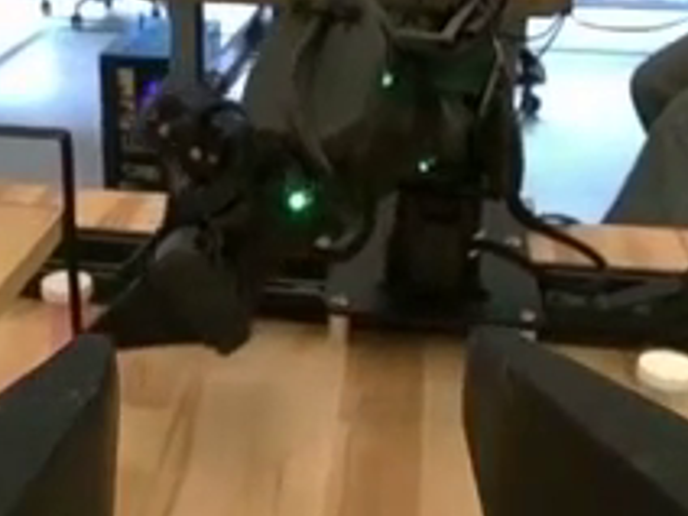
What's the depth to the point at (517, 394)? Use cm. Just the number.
9.5
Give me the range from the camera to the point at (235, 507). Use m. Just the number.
0.487
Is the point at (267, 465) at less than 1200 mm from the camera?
yes
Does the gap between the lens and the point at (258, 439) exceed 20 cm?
yes
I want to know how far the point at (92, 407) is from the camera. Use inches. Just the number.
3.4
